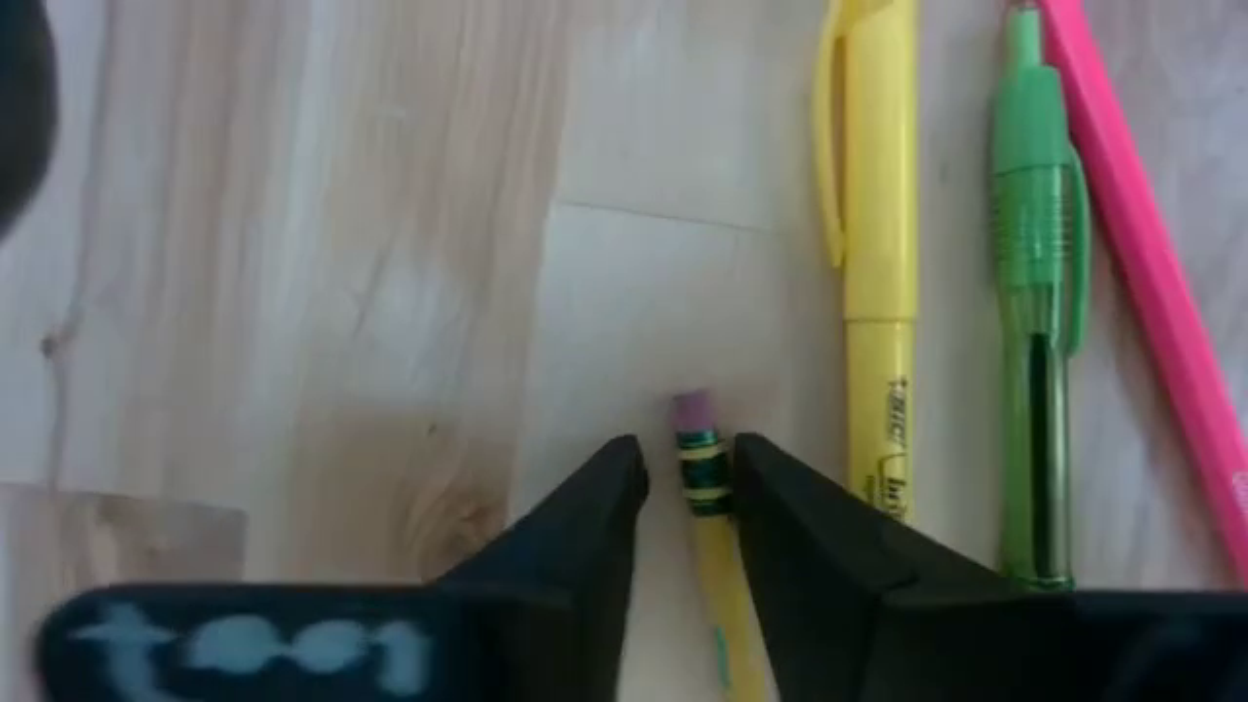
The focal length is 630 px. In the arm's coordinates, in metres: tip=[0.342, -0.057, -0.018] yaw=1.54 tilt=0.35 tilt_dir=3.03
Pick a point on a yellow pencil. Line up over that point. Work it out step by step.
Yellow pencil: at (704, 537)
Spot straight below the gripper: (686, 468)
Error right in the image ~ 0.002 m
Error up in the image ~ -0.009 m
Image right, in the arm's axes = (cos(yaw), sin(yaw)) = (cos(1.54), sin(1.54)) = (0.031, 1.000)
Image up, in the arm's axes = (-sin(yaw), cos(yaw)) = (-1.000, 0.031)
Move = error right * image right + error up * image up = 0.002 * (0.031, 1.000) + (-0.009) * (-1.000, 0.031) = (0.009, 0.002) m
New position = tip + move = (0.342, -0.057) + (0.009, 0.002) = (0.351, -0.055) m
Length of the move = sqrt(0.009**2 + 0.002**2) = 0.009 m
Lined up to begin with (within 0.02 m)? 0.009 < 0.02, so yes
